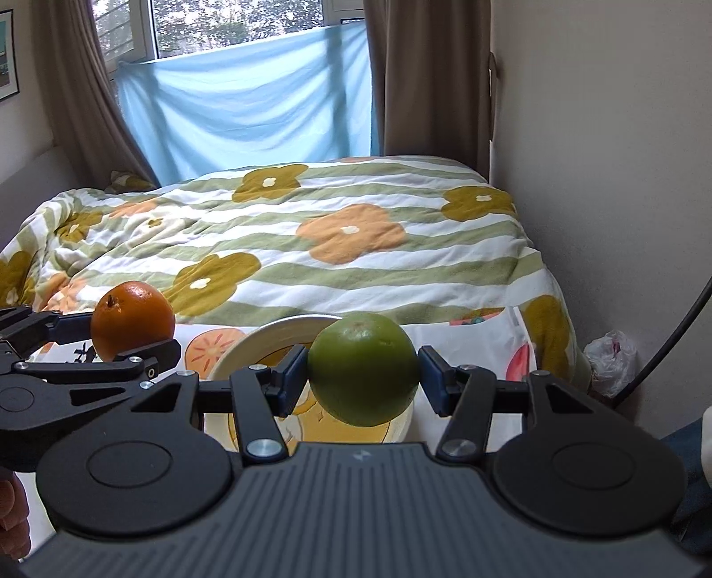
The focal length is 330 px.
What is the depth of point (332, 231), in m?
0.873
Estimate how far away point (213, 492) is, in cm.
4.2
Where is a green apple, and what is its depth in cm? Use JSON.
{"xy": [363, 374], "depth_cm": 12.0}
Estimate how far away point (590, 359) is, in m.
0.607
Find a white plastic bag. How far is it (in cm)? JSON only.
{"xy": [612, 356], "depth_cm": 58.3}
